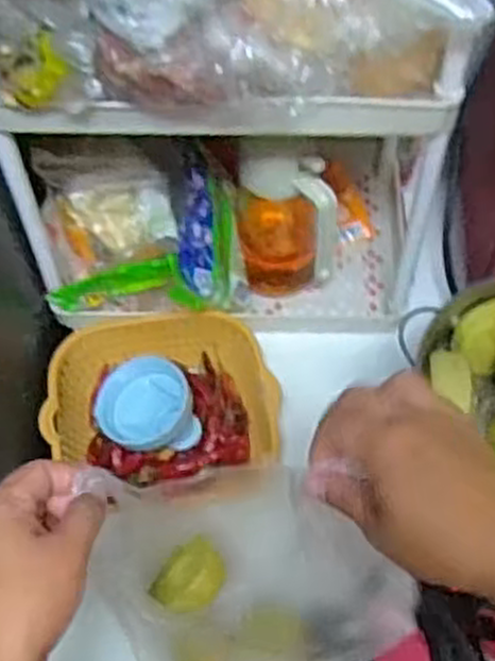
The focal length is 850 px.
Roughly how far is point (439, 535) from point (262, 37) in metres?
0.32

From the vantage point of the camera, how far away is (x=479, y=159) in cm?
77.8

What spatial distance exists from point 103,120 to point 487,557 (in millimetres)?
386

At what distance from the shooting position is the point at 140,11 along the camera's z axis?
1.707 ft

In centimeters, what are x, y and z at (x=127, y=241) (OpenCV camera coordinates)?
(-10.7, -7.7, 76.9)

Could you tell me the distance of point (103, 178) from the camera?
0.77 metres

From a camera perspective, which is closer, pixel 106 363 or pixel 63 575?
pixel 63 575

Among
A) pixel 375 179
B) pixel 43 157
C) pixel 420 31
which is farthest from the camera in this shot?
pixel 375 179

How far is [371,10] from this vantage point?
534 millimetres

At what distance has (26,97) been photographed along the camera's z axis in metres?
0.56

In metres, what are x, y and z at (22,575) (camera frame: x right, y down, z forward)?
(-0.107, 0.116, 0.392)

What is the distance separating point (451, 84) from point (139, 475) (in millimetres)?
392

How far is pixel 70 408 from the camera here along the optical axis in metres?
0.72

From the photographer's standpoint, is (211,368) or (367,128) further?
(211,368)

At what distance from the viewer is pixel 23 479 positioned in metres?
0.44

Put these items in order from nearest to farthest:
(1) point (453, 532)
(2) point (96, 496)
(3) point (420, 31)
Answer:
(1) point (453, 532) < (2) point (96, 496) < (3) point (420, 31)

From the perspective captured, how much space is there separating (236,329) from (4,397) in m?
0.21

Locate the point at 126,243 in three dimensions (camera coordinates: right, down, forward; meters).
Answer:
(-0.108, -0.075, 0.769)

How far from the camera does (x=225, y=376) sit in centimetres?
76.3

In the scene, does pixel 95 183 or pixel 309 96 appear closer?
pixel 309 96

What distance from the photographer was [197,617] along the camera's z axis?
570mm

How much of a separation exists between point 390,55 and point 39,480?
33.3cm

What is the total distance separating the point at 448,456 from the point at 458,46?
0.943 feet
